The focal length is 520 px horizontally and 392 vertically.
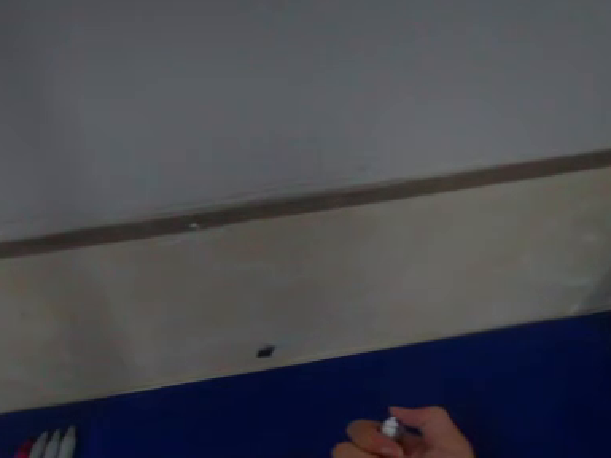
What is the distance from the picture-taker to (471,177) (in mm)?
384

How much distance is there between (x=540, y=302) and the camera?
1.619ft

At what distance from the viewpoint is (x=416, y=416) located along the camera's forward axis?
307 millimetres

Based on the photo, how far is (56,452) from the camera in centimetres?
32.6

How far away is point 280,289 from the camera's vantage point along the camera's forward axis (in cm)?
38.4

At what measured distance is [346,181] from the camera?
0.358 meters

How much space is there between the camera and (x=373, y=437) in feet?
0.988

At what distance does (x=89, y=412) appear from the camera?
374mm

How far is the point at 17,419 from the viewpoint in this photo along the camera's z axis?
0.364 metres
